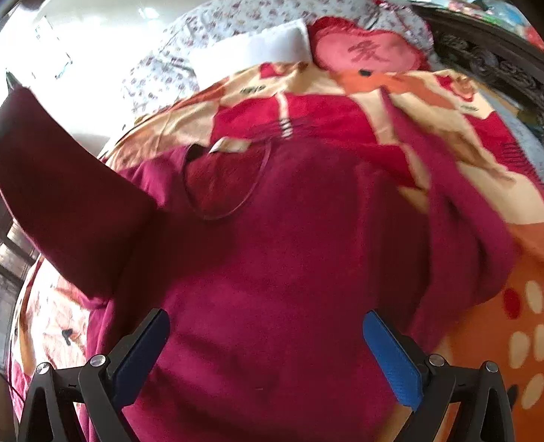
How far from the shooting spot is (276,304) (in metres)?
0.161

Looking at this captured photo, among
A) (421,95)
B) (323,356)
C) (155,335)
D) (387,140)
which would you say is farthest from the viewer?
(421,95)

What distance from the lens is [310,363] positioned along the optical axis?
13.1 cm

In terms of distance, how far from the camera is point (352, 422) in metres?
0.097

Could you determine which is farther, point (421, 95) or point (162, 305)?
point (421, 95)

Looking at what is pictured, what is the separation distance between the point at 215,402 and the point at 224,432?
0.084 ft

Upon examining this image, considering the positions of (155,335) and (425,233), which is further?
(425,233)

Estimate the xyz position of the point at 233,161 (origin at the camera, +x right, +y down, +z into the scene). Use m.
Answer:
(-0.037, -0.060, 0.222)

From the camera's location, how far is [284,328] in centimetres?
15.0

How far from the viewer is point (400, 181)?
0.199 m

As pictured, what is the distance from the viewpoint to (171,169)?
246 millimetres

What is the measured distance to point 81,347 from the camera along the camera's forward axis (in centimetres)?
18.0

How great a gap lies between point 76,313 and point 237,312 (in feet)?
0.837

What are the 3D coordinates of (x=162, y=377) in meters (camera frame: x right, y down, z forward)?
(-0.090, 0.127, 0.141)

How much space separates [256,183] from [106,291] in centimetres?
19.3

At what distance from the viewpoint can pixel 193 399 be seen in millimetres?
126

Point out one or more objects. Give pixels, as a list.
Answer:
- blanket [529,260]

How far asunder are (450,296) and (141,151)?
470mm
